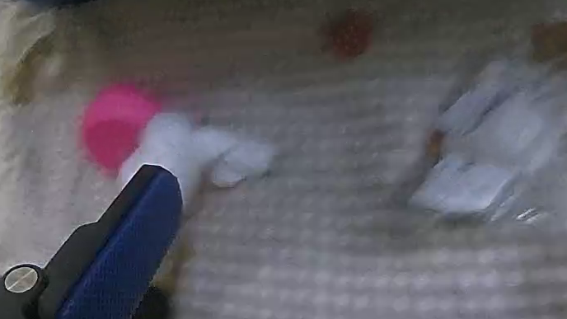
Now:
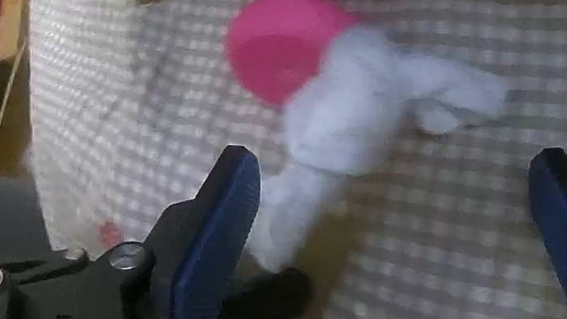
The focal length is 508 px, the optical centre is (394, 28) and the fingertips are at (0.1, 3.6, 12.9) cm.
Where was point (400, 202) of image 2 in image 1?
[204, 236]
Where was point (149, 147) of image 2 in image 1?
[23, 221]
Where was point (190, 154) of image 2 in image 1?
[59, 221]
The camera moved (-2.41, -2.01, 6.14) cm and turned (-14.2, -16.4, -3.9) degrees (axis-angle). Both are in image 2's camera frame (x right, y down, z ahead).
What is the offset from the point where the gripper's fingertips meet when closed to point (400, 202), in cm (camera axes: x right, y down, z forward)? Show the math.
Same point in image 1: (204, 236)
Lens distortion: too large to triangulate
Estimated depth ~ 14.2 cm
Right of the camera ~ 0.2 cm
Down from the camera ~ 5.1 cm
Offset = (right, down, depth) - fingertips = (0.2, 5.1, 14.2) - (0.1, 3.6, 12.9) = (0.1, 1.5, 1.3) cm
Would the fingertips close on that exact spot? maybe
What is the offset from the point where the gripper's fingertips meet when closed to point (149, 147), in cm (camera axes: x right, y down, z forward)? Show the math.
Same point in image 1: (23, 221)
Lens distortion: too large to triangulate
Estimated depth ~ 18.4 cm
Right of the camera ~ -9.9 cm
Down from the camera ~ 4.8 cm
Offset = (right, down, depth) - fingertips = (-9.9, 4.8, 18.4) - (0.1, 3.6, 12.9) = (-10.0, 1.2, 5.5) cm
Would the fingertips close on that exact spot? no
